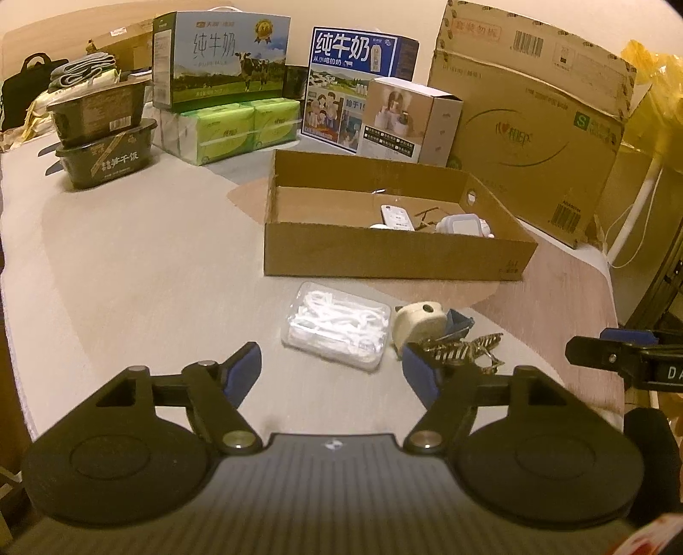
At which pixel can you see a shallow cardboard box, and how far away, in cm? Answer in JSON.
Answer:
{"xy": [384, 255], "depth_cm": 32.7}

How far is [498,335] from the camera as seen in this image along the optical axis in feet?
0.996

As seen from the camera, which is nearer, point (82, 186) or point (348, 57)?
point (82, 186)

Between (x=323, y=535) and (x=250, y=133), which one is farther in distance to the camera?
(x=250, y=133)

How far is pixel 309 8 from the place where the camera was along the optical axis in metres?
1.133

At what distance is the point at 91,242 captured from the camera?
1.065ft

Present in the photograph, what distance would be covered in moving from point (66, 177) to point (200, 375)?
662 mm

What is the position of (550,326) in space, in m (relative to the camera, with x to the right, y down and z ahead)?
(0.274, 0.070, 0.330)

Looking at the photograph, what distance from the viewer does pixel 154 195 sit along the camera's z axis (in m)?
0.432

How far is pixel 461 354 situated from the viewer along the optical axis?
266 millimetres

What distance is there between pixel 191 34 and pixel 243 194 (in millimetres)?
328

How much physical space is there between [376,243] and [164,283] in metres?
0.221

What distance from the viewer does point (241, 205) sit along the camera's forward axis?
0.435 m

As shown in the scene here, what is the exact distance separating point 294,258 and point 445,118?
1.289 feet

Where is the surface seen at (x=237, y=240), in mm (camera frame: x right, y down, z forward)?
(-115, -37, 371)

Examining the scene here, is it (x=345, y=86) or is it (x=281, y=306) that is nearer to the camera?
(x=281, y=306)

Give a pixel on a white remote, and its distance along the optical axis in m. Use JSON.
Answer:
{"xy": [396, 217], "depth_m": 0.431}

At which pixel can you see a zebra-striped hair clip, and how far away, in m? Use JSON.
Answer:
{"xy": [462, 348], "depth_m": 0.268}

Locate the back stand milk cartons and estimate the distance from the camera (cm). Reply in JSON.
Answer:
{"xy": [222, 59], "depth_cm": 48.7}

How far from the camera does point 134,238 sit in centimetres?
34.5

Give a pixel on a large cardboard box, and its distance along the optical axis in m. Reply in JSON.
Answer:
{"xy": [525, 128], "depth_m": 0.466}

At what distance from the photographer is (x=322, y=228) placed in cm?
29.5

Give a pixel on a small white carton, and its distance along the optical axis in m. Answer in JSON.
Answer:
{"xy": [409, 119], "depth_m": 0.477}
